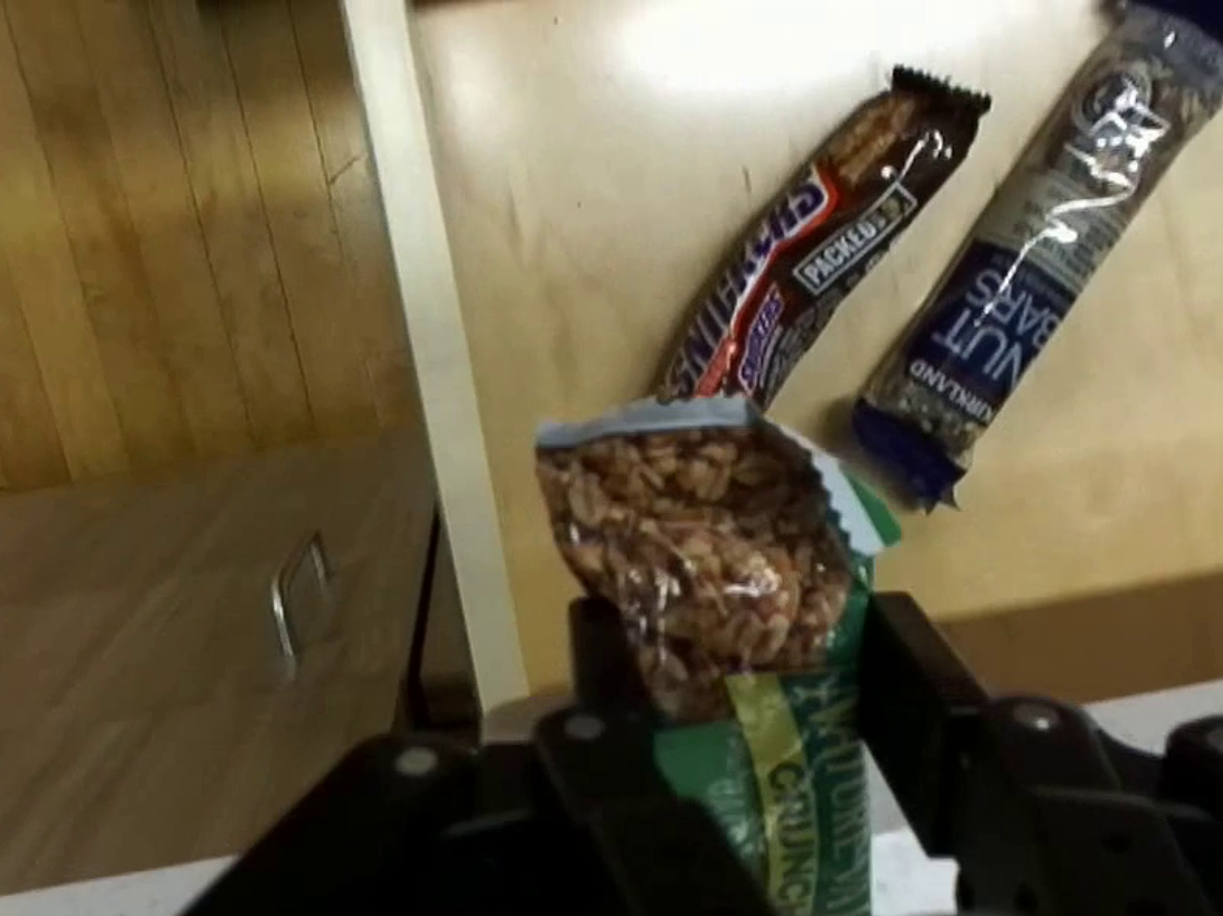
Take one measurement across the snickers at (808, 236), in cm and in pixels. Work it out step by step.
Physical size ≈ 3.6 cm
Edges: (766, 203), (862, 279)
Apparent size = √((862 - 766)² + (279 - 203)²) = 122 px
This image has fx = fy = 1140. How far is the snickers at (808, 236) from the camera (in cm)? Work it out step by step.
Distance from the camera = focal length × physical size / apparent size = 1140 × 3.6 / 122 = 33.6 cm
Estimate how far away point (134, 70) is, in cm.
95.0
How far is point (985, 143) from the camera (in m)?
0.338
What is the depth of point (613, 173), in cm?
33.6
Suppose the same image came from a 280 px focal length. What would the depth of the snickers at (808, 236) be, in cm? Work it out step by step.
Distance from the camera = focal length × physical size / apparent size = 280 × 3.6 / 122 = 8.3 cm
